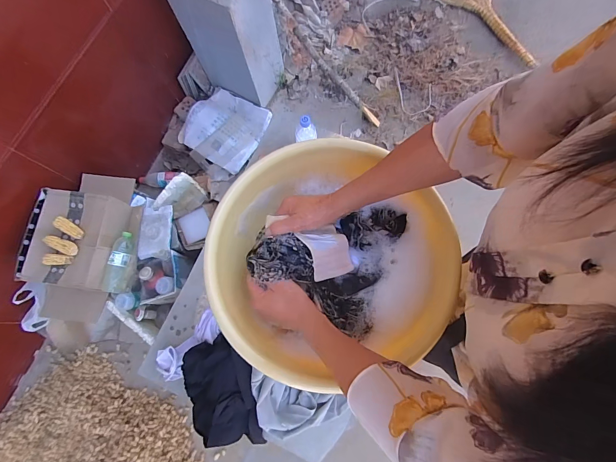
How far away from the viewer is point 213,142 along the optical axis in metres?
1.507

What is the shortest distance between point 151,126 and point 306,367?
147.5 centimetres

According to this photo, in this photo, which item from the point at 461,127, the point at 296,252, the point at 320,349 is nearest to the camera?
the point at 461,127

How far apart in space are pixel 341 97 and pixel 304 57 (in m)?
0.265

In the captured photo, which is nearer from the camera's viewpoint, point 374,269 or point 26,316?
point 374,269

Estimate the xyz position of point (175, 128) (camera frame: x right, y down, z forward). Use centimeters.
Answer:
(-63.7, -49.3, 154.7)

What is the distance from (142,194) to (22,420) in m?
1.040

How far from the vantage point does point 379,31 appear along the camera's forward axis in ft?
5.742

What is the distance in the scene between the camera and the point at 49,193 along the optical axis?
1.109m

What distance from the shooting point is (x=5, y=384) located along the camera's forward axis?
133.7 centimetres

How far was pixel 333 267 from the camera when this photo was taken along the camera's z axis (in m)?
0.509

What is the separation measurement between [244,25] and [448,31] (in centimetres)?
118.8

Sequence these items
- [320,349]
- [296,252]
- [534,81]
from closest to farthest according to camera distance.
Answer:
[534,81]
[320,349]
[296,252]

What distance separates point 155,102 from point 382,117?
108.0 cm

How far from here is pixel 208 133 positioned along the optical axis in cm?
155.2

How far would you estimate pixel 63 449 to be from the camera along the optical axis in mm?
1266

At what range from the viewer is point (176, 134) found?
5.061 ft

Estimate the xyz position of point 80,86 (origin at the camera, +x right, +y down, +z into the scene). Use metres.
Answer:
(-0.956, -0.610, 1.350)

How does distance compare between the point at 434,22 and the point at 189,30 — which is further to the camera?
the point at 434,22

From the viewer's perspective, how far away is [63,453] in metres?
1.261

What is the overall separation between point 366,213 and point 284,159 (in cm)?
16.7

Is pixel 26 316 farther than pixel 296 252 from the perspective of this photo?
Yes

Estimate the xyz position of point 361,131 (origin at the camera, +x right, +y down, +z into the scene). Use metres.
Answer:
(0.263, -0.493, 1.585)
